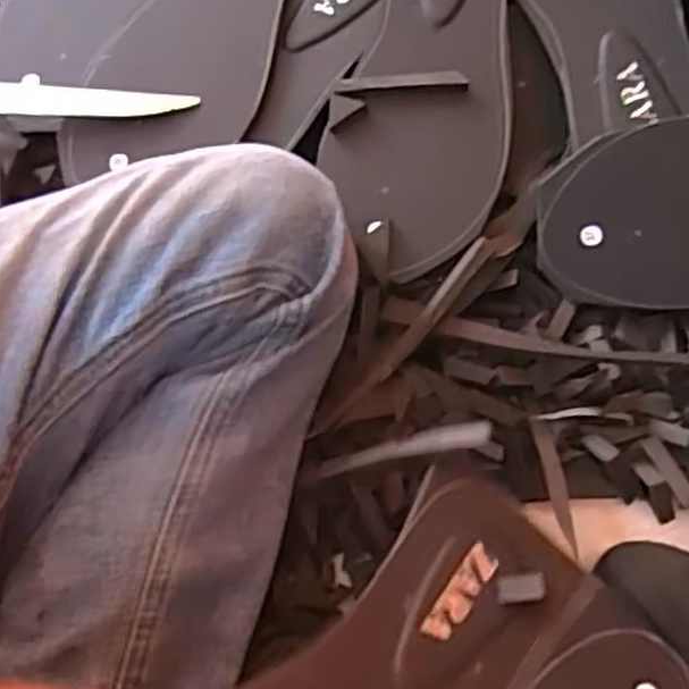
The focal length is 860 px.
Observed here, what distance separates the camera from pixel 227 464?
39.0 cm

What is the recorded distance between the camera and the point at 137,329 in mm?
368

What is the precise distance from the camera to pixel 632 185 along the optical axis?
456mm

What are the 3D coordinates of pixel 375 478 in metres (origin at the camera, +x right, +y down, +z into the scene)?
(0.016, 0.068, 0.454)

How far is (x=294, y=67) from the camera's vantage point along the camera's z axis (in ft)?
1.64

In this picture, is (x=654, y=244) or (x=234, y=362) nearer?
(x=234, y=362)

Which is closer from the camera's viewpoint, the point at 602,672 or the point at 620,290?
the point at 602,672

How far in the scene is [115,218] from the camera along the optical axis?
374 mm

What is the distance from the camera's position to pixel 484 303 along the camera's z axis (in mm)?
496

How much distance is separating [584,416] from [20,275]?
0.970 ft

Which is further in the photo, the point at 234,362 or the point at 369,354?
the point at 369,354

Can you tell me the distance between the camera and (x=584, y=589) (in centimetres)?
39.6

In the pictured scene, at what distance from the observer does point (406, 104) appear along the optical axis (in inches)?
18.80

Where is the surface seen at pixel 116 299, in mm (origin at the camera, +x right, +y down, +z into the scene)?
(-98, -20, 367)

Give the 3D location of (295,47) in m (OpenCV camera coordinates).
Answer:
(-0.029, -0.178, 0.501)

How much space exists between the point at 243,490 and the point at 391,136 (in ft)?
0.70

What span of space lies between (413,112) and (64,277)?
0.22 m

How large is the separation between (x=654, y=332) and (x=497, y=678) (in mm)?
214

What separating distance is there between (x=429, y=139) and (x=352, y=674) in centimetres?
27.8

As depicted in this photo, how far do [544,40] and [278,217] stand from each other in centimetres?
21.3

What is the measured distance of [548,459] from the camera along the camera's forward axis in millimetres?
471
